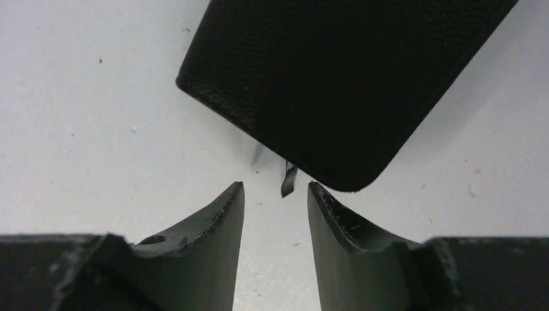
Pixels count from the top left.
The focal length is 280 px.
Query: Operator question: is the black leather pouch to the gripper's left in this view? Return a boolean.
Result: false
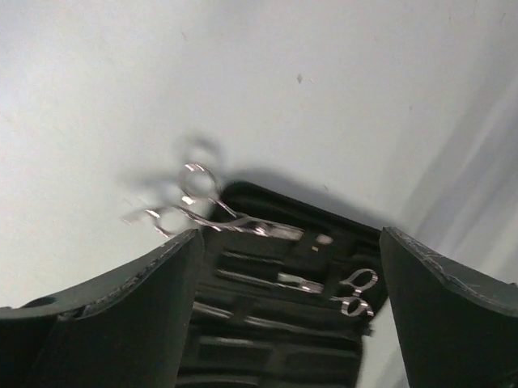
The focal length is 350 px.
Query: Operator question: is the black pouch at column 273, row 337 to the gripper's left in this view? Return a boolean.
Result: true
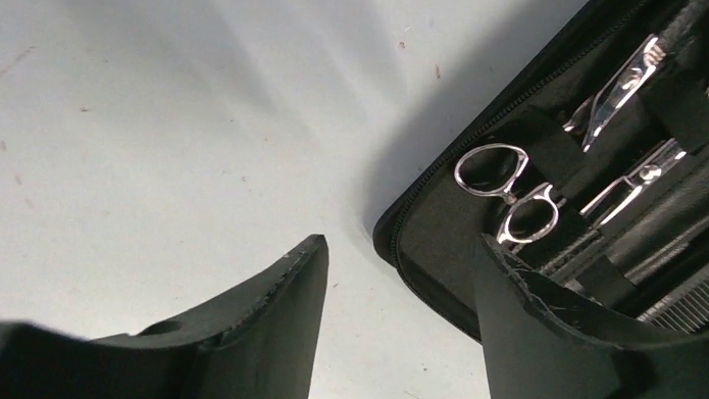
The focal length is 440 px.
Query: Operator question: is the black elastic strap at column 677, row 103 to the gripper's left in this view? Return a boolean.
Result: false
